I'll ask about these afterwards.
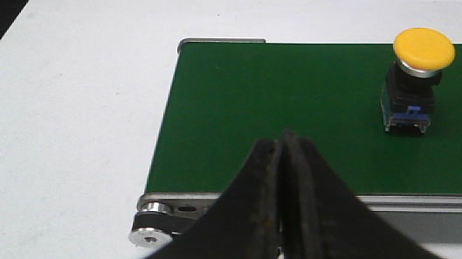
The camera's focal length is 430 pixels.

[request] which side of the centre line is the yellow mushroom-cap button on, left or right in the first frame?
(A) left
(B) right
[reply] (B)
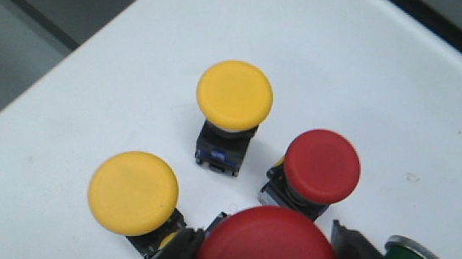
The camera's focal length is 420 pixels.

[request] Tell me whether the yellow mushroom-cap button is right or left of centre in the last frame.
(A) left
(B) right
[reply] (A)
